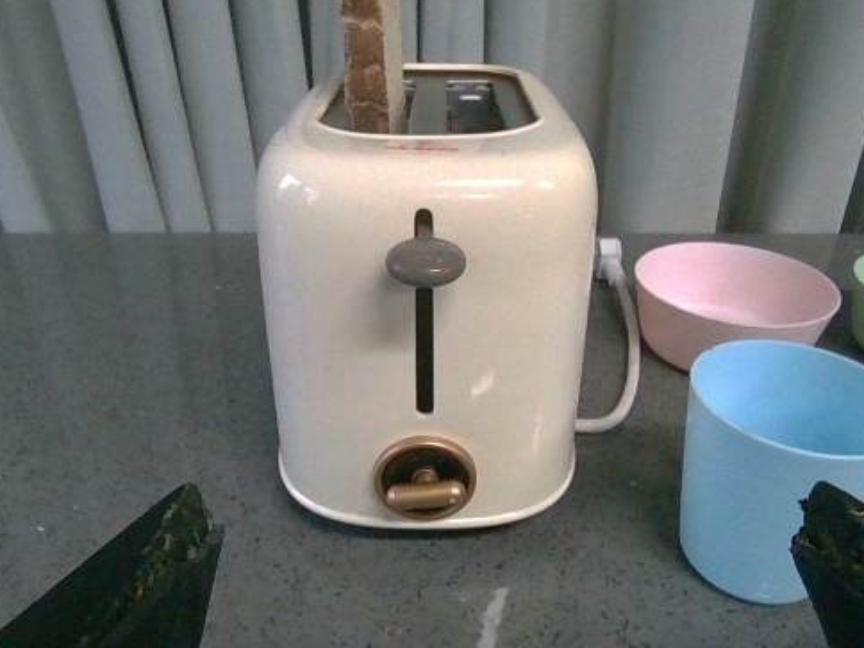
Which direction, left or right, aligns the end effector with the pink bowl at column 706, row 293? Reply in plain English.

To reach the pink bowl, the hand has to go right.

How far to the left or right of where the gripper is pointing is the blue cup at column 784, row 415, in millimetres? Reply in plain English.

The side offset from the fingertips to the blue cup works out to 139 millimetres right.

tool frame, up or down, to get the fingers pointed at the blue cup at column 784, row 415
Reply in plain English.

In the tool frame, the vertical direction toward the blue cup at column 784, row 415 is down.

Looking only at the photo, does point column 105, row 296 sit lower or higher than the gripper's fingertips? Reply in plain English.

Point column 105, row 296 is higher in the photo.

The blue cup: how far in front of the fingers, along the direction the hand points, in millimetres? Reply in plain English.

Depth-wise, along the approach, the blue cup lies in front of the fingers by 164 millimetres.

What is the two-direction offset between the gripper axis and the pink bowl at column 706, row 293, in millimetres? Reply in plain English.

To line the gripper up with the pink bowl at column 706, row 293 in its own frame, it should move 180 millimetres right and 143 millimetres down.

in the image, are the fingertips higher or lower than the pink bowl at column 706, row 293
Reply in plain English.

The fingertips are lower in the image.

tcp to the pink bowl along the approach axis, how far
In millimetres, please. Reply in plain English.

Along the gripper's pointing direction, the pink bowl lies ahead of the fingertips by 359 millimetres.

